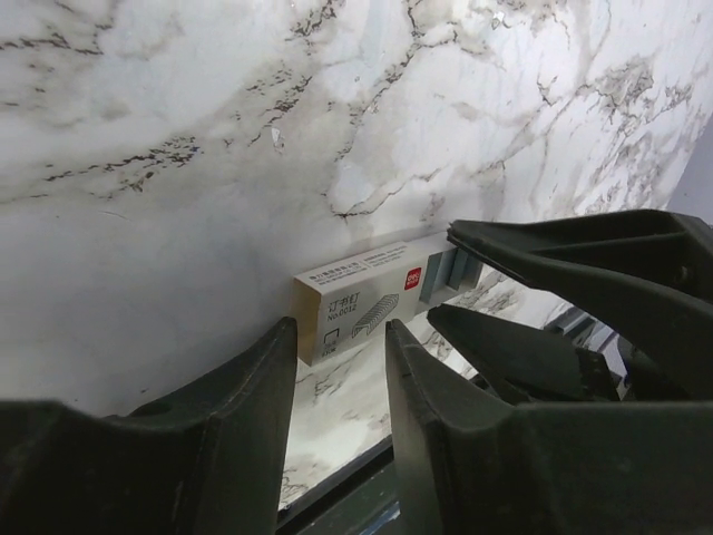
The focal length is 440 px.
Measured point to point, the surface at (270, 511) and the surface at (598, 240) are 148 millimetres apart.
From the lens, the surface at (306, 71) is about 114 millimetres away.
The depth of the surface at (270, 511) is 104 millimetres.
